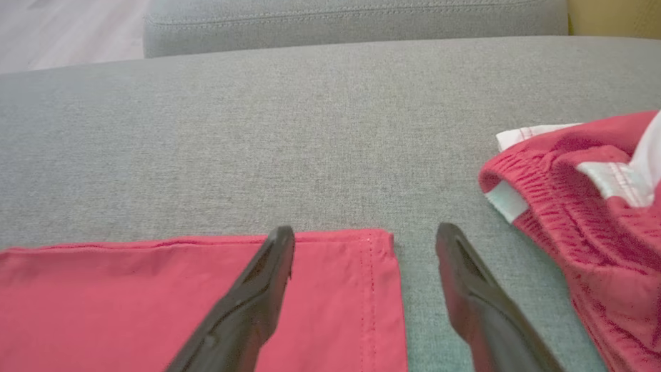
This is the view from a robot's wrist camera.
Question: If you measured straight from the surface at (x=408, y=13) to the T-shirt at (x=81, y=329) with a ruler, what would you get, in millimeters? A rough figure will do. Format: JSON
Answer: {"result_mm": 412}

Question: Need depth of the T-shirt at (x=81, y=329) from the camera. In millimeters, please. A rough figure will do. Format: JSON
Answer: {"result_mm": 151}

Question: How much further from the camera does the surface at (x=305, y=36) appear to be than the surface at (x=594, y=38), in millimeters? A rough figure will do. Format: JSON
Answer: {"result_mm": 130}

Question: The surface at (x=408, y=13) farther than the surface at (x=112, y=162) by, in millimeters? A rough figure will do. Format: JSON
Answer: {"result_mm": 187}

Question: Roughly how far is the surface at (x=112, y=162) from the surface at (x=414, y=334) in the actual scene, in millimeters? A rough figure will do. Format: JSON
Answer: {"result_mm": 197}

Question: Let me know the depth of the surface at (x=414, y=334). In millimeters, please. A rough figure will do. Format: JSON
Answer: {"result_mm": 137}

